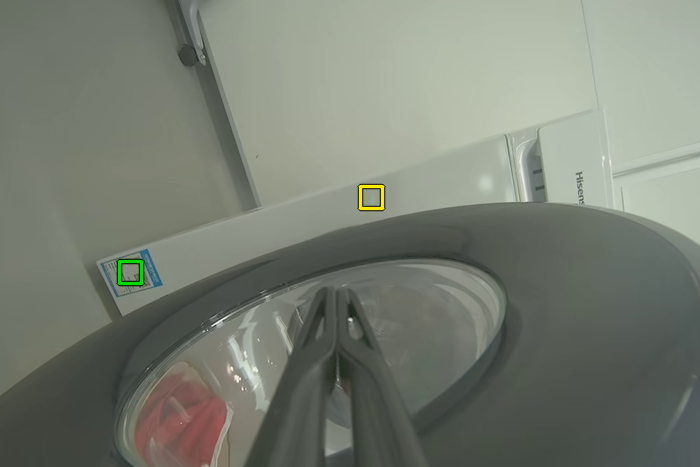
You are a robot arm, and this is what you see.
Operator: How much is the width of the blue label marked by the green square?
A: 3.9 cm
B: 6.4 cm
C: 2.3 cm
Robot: B
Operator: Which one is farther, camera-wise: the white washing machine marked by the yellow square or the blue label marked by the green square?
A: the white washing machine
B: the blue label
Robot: B
